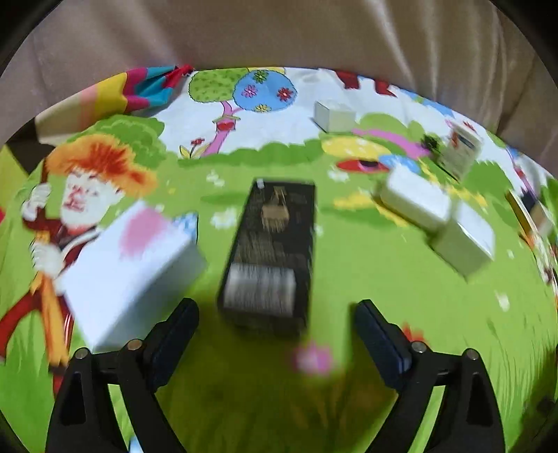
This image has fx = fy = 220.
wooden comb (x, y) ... Can't see any wooden comb.
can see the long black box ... Yes.
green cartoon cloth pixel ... (366, 278)
